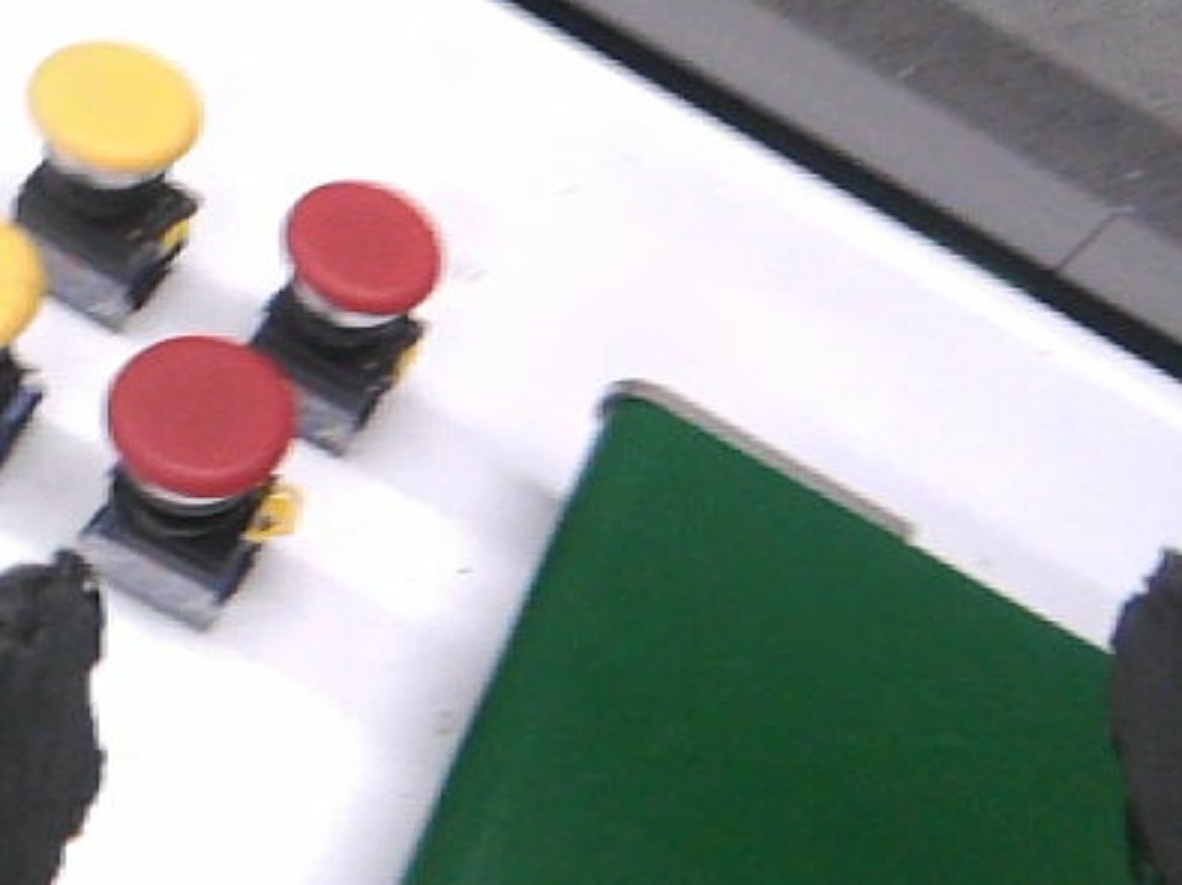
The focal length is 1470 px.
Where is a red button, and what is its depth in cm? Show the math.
Location: (196, 406)
Opposite edges: (109, 417), (295, 417)
Apparent size = 295 - 109 = 186 px
Actual size ≈ 3.7 cm
Distance = focal length · actual size / apparent size = 1470 · 3.7 / 186 = 29.2 cm
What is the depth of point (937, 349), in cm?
49.7
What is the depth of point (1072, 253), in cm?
51.9
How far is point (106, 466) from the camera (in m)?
0.37
